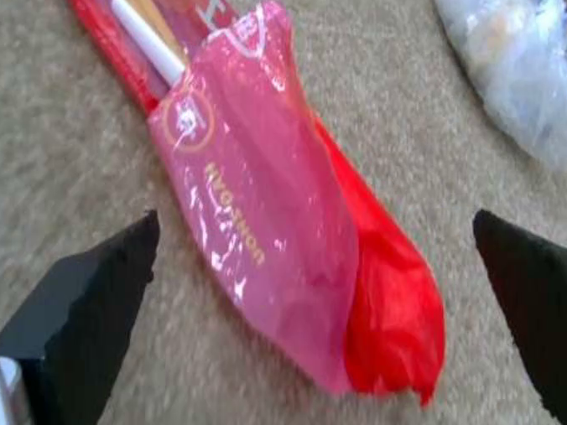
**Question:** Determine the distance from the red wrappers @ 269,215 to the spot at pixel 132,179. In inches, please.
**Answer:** 2.2

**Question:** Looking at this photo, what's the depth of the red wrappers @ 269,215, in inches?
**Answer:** 5.8

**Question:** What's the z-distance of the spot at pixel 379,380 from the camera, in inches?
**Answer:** 5.9

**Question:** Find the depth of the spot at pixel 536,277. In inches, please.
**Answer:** 3.9

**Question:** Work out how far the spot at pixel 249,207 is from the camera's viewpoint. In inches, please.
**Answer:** 5.9

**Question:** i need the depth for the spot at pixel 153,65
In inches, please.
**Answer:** 6.9

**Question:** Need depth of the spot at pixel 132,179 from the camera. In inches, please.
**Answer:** 6.3

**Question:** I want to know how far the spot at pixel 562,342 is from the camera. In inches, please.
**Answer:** 3.5

